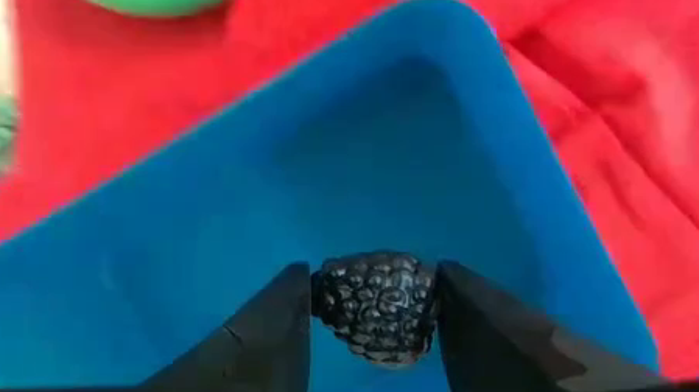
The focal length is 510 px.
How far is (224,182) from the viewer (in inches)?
8.19

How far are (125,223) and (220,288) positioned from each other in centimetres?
4.8

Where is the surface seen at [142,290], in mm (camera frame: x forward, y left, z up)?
(219, 92, -42)

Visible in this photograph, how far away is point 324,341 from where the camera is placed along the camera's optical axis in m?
0.210

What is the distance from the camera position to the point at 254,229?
210 millimetres

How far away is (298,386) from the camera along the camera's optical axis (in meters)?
0.082

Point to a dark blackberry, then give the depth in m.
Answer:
[372, 304], 0.098 m

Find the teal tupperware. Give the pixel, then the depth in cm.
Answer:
(214, 212), 21.1 cm

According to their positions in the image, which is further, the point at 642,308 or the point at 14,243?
the point at 642,308

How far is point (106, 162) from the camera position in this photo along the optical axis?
0.210m

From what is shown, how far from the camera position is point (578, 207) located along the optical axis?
0.422 ft

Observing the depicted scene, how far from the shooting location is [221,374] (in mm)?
60

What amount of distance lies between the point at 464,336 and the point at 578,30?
0.138m

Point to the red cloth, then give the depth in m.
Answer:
[696, 87], 0.176 m

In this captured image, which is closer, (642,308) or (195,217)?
(642,308)

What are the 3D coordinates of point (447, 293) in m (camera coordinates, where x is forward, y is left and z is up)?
(0.094, -0.018, -0.018)

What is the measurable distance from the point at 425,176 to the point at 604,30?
8.0cm

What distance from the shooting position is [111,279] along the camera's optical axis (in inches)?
8.55

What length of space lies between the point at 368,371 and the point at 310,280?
0.123m
